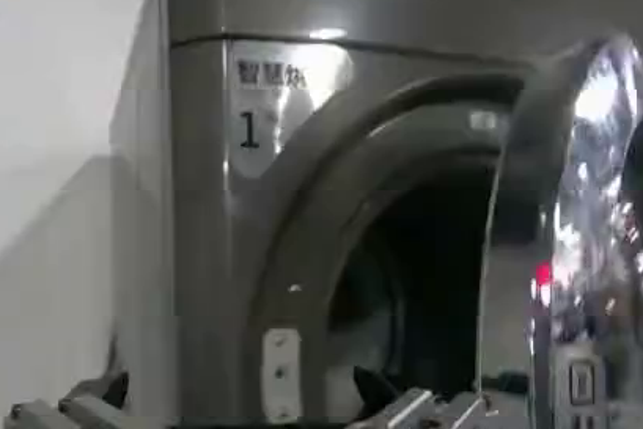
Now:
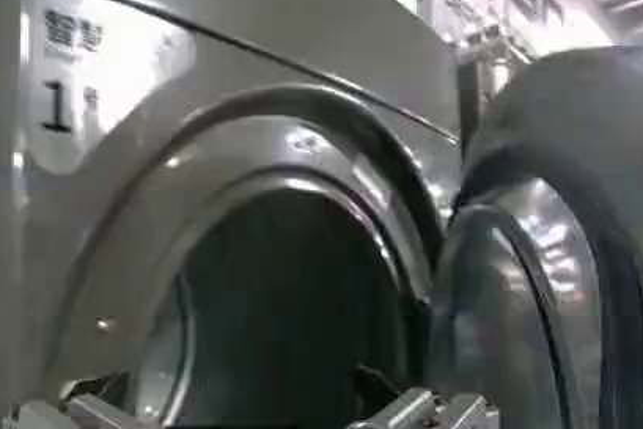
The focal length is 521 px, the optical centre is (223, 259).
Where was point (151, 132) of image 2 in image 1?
[322, 136]
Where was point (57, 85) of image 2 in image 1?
[249, 114]
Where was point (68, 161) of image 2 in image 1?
[259, 168]
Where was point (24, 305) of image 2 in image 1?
[235, 274]
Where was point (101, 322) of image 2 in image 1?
[293, 286]
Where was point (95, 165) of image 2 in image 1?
[280, 169]
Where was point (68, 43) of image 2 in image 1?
[255, 81]
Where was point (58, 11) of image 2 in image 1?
[247, 61]
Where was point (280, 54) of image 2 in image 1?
[442, 47]
